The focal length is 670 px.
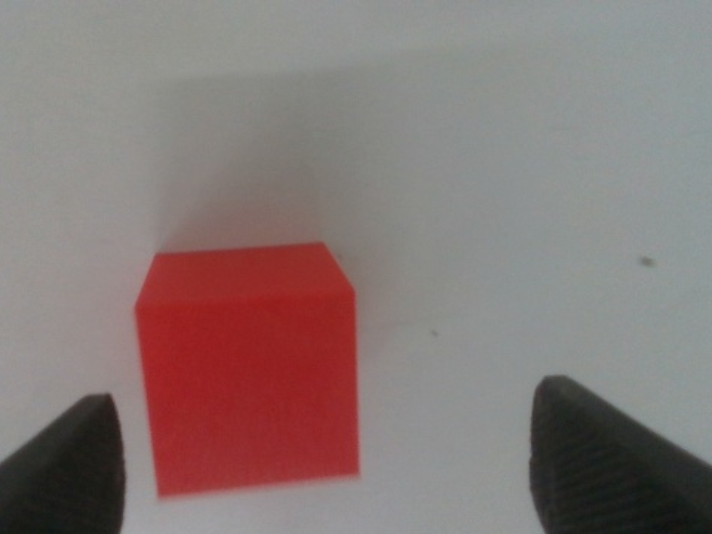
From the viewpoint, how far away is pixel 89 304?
0.608 ft

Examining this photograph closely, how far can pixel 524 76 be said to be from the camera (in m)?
0.19

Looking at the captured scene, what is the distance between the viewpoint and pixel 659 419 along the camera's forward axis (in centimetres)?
23.1

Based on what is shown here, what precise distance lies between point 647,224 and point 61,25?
17.6 cm

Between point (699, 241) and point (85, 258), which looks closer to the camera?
point (85, 258)

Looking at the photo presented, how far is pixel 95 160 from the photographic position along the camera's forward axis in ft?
0.58

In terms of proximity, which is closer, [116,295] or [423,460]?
[116,295]

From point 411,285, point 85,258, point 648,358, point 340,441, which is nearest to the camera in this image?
point 340,441

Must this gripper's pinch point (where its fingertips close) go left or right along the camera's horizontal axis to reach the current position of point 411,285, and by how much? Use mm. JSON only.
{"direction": "right", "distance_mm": 19}

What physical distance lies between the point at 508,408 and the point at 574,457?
4.68 inches

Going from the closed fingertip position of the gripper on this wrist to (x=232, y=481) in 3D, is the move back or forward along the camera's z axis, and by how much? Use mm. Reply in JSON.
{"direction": "forward", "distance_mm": 23}

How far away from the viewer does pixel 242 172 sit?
18.4cm

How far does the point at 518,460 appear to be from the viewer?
22.5 cm

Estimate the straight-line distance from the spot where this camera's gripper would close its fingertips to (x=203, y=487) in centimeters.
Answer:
4.0

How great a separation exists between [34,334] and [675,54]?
0.652 feet

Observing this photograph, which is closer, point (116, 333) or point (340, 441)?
point (340, 441)

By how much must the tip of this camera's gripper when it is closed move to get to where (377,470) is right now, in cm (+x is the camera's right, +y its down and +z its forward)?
(1.0, 3.7, 9.8)

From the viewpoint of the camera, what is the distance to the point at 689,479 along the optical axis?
8.3 centimetres

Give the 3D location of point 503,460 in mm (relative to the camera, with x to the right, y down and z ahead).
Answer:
(48, 64, 224)

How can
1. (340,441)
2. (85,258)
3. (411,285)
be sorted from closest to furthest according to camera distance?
(340,441) < (85,258) < (411,285)

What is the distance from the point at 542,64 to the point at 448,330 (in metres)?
0.08

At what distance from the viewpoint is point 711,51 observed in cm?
20.0

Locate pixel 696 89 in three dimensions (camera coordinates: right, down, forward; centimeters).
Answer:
(9.9, -5.2, 20.3)

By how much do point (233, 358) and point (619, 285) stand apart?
0.13 meters

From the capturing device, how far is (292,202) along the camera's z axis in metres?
0.19

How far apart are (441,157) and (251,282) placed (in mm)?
74

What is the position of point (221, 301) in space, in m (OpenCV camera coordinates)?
(-0.027, 0.007, 0.136)
